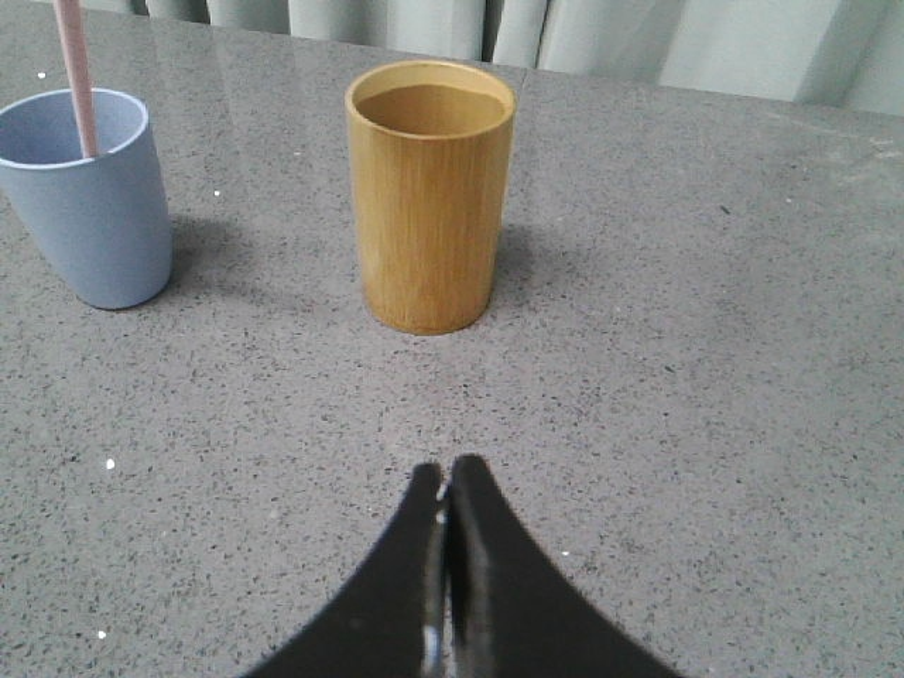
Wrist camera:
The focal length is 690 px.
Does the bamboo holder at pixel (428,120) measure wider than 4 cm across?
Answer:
yes
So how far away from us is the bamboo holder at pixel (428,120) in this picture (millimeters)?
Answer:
approx. 372 mm
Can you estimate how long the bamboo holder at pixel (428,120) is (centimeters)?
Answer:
approx. 14.5 cm
